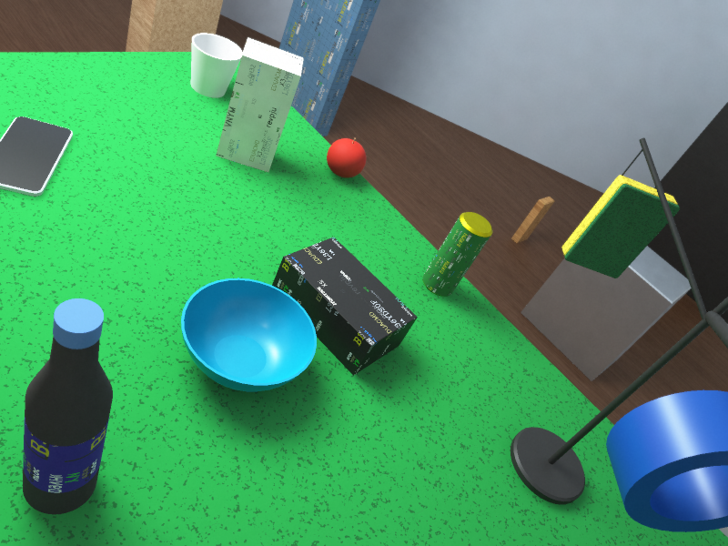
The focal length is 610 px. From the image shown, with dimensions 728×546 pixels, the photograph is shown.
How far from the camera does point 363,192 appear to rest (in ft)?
3.514

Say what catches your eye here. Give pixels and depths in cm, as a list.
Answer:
- bowl (247,334): 74.1 cm
- bottle (66,413): 43.5 cm
- box (259,105): 92.4 cm

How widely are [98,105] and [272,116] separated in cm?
28.1

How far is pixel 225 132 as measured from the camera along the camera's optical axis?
955mm

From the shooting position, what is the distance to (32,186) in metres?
0.777

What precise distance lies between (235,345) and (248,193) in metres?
0.308

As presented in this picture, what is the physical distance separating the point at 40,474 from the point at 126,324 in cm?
23.3

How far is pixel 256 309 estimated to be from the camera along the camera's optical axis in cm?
74.9

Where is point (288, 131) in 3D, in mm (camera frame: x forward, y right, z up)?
(1123, -139, 261)

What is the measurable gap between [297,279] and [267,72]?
32.7 centimetres

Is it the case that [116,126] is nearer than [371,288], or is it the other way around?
[371,288]

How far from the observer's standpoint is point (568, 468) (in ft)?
2.524

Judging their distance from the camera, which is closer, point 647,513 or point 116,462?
point 647,513

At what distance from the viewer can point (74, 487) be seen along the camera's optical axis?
0.505m

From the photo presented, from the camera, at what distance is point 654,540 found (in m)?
0.757

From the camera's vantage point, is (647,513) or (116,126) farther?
(116,126)

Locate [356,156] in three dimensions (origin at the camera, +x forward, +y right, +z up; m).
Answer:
(1.039, -0.013, 0.200)

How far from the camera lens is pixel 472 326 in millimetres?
921
